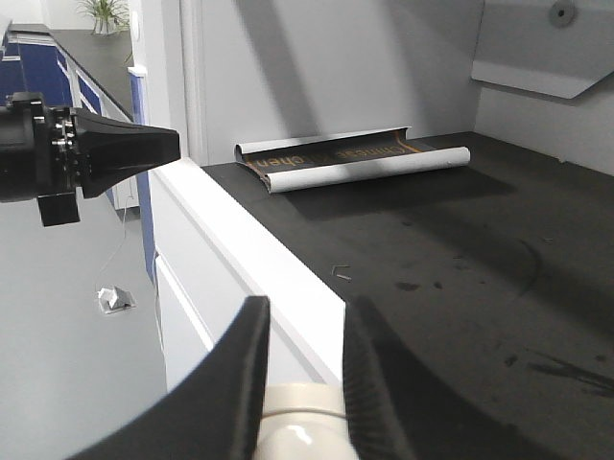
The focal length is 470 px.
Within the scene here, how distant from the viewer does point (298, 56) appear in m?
0.897

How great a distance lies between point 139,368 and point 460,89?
1.227 metres

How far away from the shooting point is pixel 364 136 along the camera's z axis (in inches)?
39.77

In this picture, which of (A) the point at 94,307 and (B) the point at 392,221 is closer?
(B) the point at 392,221

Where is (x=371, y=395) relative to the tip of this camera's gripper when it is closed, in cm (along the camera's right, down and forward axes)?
(1.0, -0.1, -4.4)

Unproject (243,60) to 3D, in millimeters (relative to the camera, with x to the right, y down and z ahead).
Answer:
(-118, -276, 846)

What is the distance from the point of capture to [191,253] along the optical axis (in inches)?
30.28

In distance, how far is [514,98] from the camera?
1.092 meters

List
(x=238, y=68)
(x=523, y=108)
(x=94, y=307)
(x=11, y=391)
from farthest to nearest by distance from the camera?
1. (x=94, y=307)
2. (x=11, y=391)
3. (x=523, y=108)
4. (x=238, y=68)

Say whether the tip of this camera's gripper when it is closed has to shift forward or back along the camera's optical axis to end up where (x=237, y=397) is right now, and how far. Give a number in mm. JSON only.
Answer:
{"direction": "back", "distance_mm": 46}

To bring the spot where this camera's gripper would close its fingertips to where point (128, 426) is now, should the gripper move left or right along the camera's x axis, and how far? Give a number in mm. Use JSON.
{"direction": "left", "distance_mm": 27}

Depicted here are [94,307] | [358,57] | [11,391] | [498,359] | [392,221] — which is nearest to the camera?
[498,359]

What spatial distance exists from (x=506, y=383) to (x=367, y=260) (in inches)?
8.78

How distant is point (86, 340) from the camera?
1580 mm

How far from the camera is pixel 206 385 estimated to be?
0.079 metres

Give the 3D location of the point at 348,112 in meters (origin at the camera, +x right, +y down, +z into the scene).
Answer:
(0.083, -0.219, 1.007)

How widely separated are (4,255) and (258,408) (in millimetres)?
2379

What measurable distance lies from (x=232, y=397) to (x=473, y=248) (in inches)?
23.86

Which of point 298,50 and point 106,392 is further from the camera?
point 106,392

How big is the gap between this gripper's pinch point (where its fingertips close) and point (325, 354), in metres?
0.287

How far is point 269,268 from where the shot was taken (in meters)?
0.526

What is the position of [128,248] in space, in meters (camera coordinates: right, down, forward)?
(-0.817, 0.151, 2.139)

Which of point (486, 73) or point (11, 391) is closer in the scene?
point (486, 73)

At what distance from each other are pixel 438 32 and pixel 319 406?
3.548 ft

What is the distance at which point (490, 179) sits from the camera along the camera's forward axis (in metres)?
0.887

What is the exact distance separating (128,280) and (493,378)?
174.3 cm

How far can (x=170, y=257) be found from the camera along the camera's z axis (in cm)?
92.9
